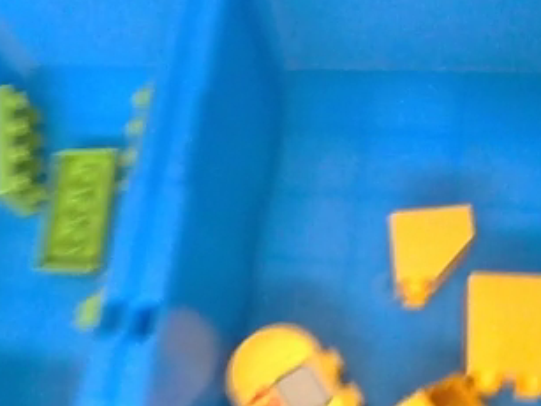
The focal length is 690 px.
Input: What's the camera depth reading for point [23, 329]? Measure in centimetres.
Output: 33.8 centimeters.
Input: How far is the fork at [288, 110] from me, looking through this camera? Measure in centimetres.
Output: I'd need a view that shows the fork, and this one doesn't.
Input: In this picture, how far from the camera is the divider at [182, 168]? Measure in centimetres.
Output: 23.2 centimeters.
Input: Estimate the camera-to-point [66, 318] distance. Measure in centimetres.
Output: 33.5 centimeters.
